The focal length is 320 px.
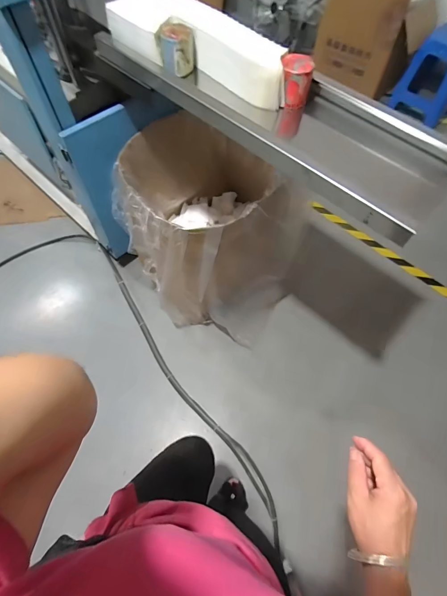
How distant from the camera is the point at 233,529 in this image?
0.423 m

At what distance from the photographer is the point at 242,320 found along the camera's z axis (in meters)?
1.458

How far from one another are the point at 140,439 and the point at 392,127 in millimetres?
1216

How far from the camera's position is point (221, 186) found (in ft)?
5.013

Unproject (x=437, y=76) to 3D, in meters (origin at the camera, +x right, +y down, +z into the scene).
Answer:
(1.374, -1.420, 2.065)

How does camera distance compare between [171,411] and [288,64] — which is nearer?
[288,64]

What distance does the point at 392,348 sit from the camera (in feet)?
4.691

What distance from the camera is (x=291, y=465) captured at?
4.548ft

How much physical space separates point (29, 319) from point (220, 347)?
990 mm

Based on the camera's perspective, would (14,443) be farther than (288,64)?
No

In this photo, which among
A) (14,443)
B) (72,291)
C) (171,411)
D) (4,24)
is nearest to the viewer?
(14,443)

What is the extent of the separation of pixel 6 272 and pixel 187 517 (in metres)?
1.702

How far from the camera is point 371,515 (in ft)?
1.156

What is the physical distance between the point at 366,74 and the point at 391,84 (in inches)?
7.62

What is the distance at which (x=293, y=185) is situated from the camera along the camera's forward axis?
3.979 ft

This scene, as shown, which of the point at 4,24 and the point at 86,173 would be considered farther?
the point at 86,173

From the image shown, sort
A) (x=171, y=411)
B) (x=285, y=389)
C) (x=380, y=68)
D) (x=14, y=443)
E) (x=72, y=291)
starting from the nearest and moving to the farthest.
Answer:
1. (x=14, y=443)
2. (x=171, y=411)
3. (x=285, y=389)
4. (x=72, y=291)
5. (x=380, y=68)

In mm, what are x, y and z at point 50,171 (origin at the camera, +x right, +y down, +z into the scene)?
(-808, -591, 1501)

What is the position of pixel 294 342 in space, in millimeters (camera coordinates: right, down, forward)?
(324, 204, 1467)

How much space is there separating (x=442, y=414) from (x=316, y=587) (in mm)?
785

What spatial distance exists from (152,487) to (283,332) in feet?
3.172

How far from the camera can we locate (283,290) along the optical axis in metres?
1.627

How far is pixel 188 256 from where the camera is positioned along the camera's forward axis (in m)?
1.057
